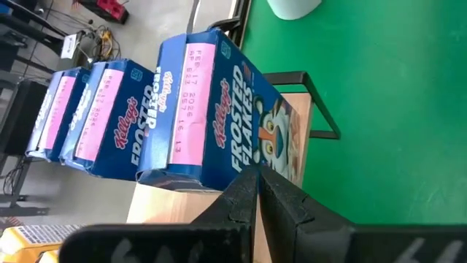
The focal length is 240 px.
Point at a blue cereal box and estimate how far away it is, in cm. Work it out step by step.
Pixel: (101, 150)
Edges: (95, 174), (124, 59)
Span in the image = √((124 - 95)² + (174 - 59)²) = 119 px
Real span ≈ 7.0 cm
Distance = focal length × real span / span in the image = 240 × 7.0 / 119 = 14.1 cm
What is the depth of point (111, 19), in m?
2.56
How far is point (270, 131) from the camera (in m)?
0.15
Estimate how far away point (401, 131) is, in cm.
28.7
